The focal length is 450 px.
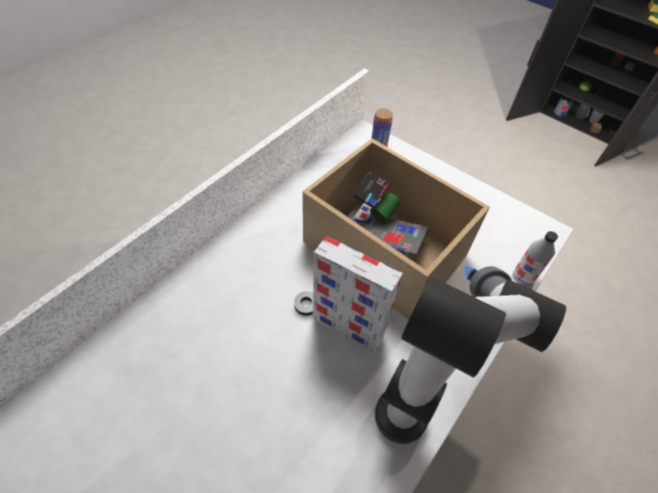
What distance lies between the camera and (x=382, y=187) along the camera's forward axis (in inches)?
51.26

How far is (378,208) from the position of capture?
131.3cm

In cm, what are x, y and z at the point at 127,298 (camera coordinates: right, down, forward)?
(-53.8, 13.9, 120.2)

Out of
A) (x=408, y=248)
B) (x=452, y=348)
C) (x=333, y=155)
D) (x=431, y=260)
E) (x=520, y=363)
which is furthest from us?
(x=520, y=363)

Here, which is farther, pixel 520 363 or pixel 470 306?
pixel 520 363

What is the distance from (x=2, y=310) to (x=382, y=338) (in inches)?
64.59

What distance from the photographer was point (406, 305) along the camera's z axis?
1.189m

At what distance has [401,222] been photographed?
137.5 cm

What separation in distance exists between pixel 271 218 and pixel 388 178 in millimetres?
388

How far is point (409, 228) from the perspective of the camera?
53.04 inches

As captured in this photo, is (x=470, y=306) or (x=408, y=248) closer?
(x=470, y=306)

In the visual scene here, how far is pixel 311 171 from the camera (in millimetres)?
1562

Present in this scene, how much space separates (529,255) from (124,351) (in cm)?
109.4

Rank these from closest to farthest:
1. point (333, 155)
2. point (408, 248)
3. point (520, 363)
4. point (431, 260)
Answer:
point (408, 248), point (431, 260), point (333, 155), point (520, 363)

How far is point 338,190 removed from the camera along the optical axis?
4.385 ft

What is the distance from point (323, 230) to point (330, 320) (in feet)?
0.822

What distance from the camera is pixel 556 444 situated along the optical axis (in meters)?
1.627

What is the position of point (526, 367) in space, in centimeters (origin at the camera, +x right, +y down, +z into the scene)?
(78.9, 48.4, 180.0)

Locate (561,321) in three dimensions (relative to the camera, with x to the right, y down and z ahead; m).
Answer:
(0.389, 0.126, 0.755)

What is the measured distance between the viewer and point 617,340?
1.888 metres

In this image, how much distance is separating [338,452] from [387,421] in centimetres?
13.1

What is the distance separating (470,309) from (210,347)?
0.790 metres

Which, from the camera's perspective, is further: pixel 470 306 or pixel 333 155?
pixel 333 155
